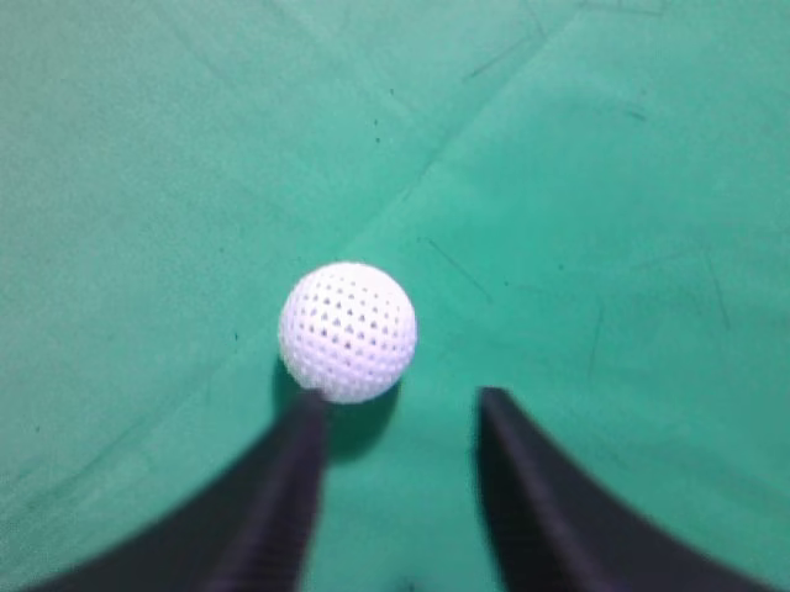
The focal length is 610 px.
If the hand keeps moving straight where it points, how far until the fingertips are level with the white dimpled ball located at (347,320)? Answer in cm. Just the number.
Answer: 4
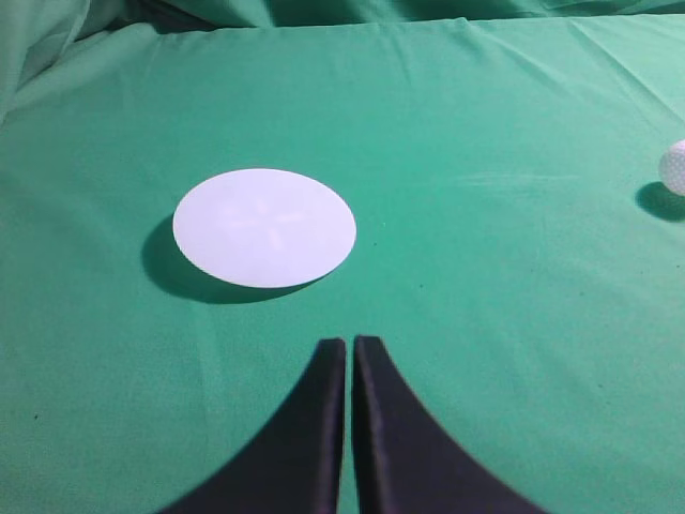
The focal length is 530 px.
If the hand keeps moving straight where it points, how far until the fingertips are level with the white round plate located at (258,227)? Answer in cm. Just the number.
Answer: 22
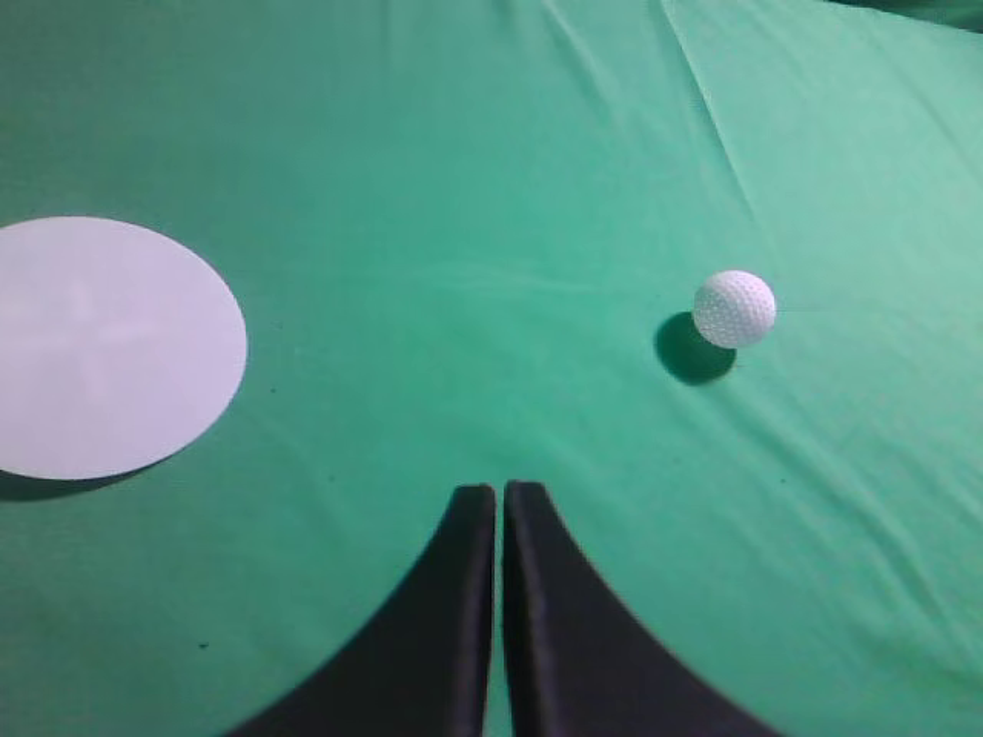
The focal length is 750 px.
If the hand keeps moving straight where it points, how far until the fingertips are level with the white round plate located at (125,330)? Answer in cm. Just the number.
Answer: 18
